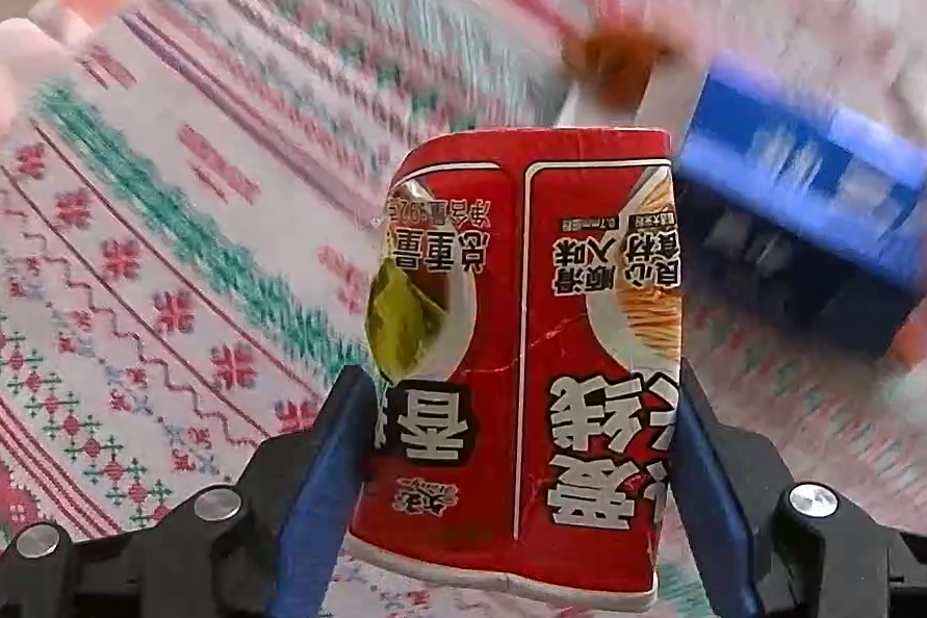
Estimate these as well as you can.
the red printed snack bag how wide
Answer in a sentence. The red printed snack bag has a width of 5.0 centimeters.
whats closer to the camera the blue carton or the red printed snack bag
Answer in a sentence. Of the blue carton and the red printed snack bag, nearest the camera position is the red printed snack bag.
